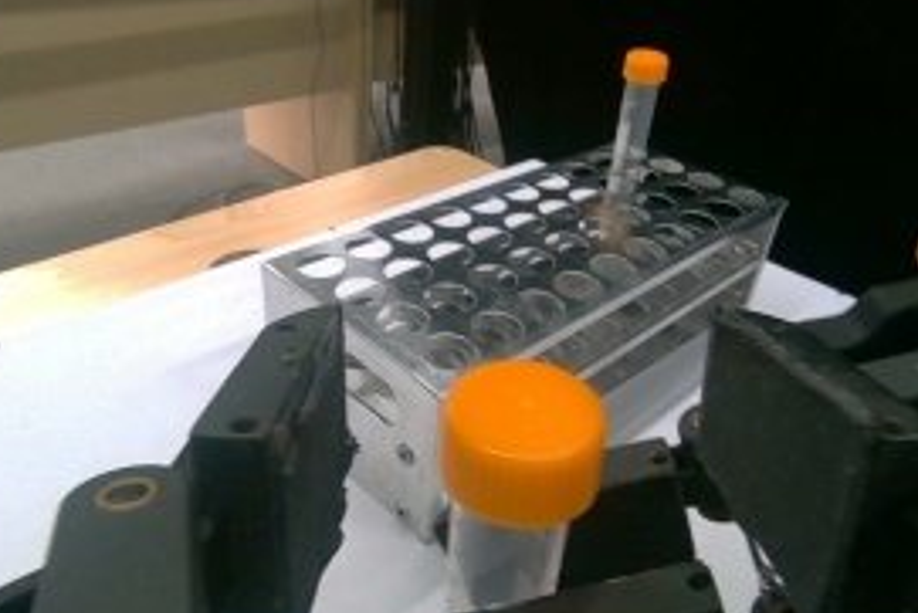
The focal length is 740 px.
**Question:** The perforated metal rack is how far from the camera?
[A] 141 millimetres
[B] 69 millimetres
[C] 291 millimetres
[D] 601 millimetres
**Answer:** C

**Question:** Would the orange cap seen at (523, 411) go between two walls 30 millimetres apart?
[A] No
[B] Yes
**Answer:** B

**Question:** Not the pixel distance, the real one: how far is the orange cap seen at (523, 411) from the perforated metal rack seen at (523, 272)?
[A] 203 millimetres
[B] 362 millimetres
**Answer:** A

